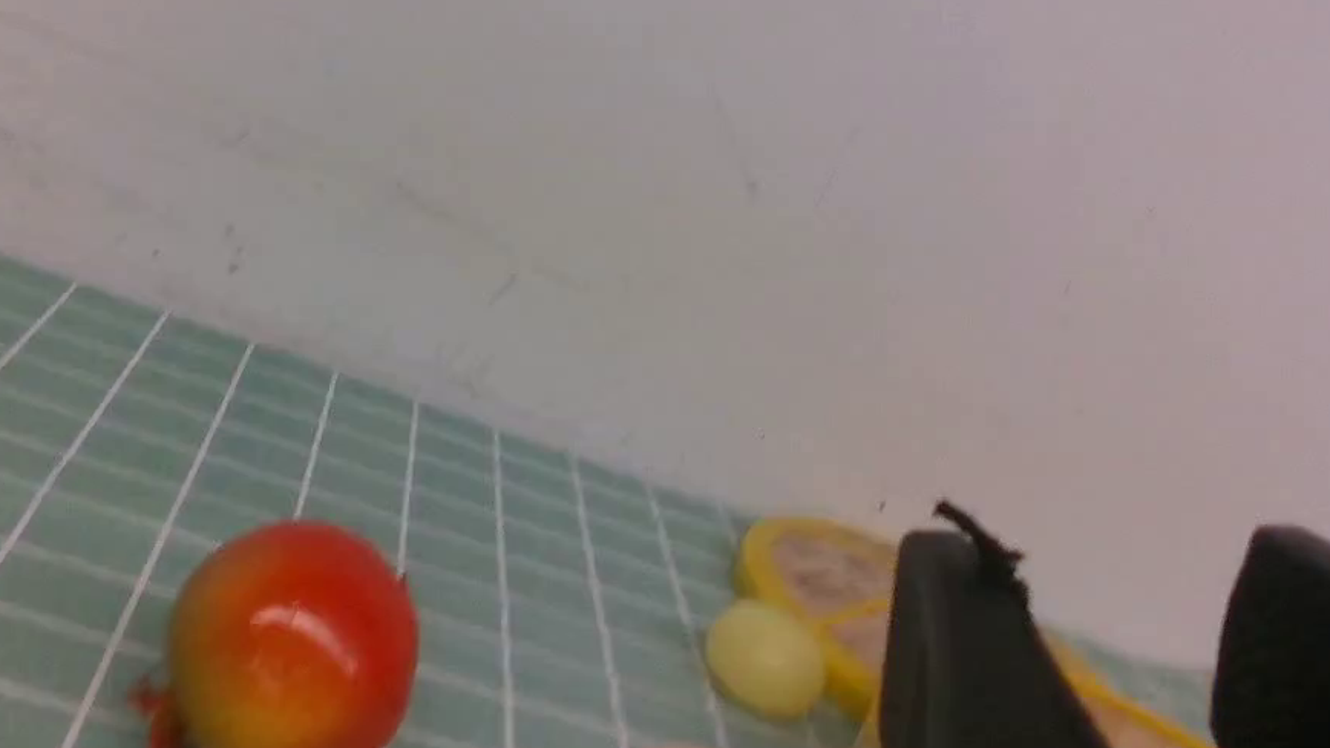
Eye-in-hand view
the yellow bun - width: 5 cm.
